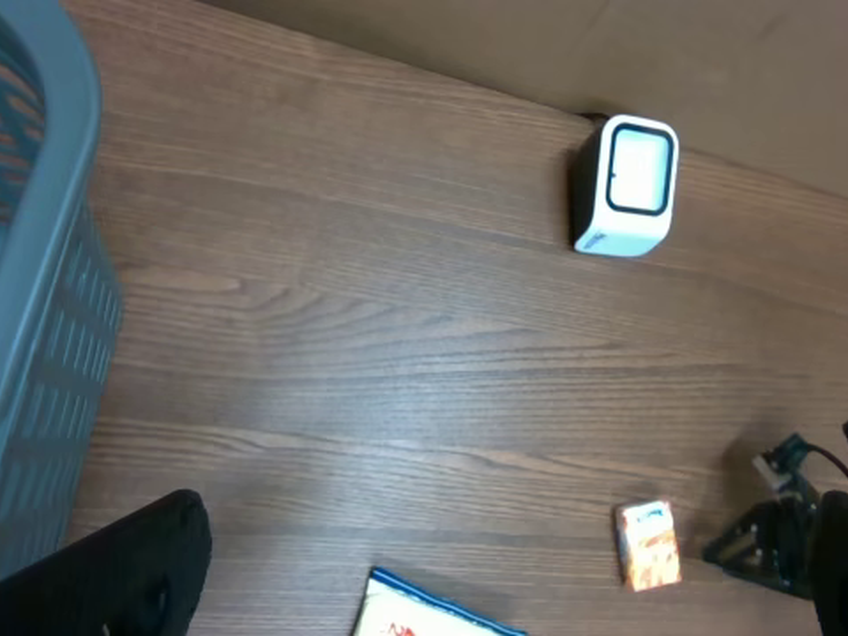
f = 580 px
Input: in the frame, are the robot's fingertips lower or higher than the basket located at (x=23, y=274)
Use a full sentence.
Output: In the frame, the robot's fingertips appear lower than the basket located at (x=23, y=274).
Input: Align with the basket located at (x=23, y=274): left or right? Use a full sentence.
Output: For alignment with the basket, the direction of travel is left.
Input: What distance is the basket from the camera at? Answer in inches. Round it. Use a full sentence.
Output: The range from the camera to the basket is 8 inches.
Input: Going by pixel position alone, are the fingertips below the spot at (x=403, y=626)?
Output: No.
